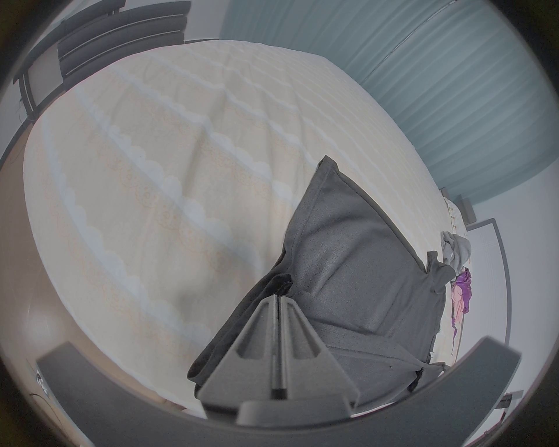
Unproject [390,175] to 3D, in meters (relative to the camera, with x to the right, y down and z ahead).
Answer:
(0.282, -0.121, 0.319)

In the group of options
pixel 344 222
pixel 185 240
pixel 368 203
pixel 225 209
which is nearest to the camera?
pixel 185 240

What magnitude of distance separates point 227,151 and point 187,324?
0.162m

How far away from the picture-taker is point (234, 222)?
13.0 centimetres

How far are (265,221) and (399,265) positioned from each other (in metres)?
0.252

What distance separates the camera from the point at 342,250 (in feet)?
0.557

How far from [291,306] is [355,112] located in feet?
1.743

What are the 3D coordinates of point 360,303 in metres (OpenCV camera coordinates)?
(0.100, 0.098, 0.160)

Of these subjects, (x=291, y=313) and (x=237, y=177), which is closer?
(x=291, y=313)

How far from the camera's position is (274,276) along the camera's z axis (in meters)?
0.124

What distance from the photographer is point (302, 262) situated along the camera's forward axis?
5.59 inches

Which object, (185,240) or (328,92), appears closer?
(185,240)

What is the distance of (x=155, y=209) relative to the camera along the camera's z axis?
0.102 m

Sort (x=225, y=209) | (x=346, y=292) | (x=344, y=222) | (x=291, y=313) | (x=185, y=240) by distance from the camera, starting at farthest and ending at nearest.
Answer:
(x=344, y=222), (x=346, y=292), (x=225, y=209), (x=185, y=240), (x=291, y=313)

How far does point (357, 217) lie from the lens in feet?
0.658

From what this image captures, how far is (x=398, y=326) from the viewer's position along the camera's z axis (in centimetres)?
17.6

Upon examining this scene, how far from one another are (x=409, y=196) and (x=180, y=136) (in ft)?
1.724

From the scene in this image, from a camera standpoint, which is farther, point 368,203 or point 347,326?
point 368,203

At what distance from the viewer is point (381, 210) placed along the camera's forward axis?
0.233 m

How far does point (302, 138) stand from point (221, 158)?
0.125 m

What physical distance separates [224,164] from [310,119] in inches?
7.55

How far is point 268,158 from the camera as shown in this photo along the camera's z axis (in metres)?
0.165

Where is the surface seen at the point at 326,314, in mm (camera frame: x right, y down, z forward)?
(49, 92, 136)
